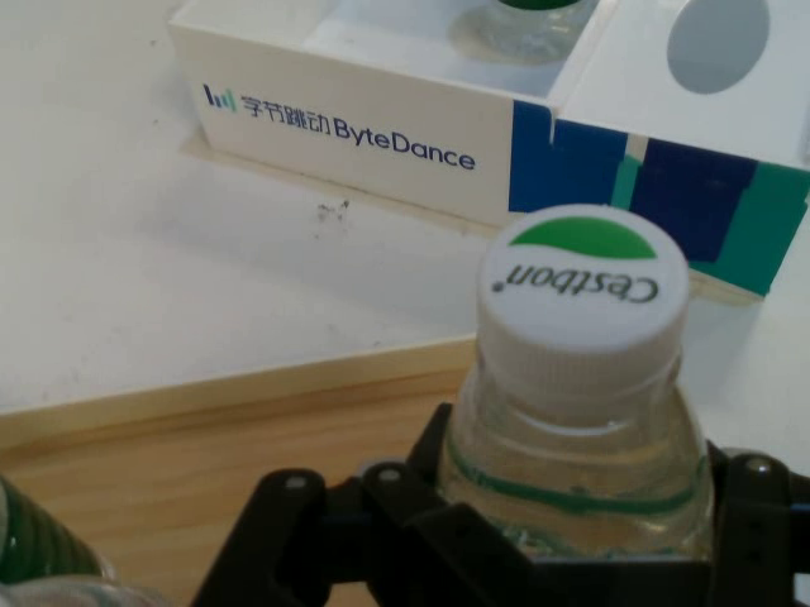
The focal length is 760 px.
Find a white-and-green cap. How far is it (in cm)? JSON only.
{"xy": [584, 283], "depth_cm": 13.2}
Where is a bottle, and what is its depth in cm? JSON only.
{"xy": [628, 473], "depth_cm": 13.9}
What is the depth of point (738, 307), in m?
0.343
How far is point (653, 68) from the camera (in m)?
0.331
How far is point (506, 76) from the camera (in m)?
0.453
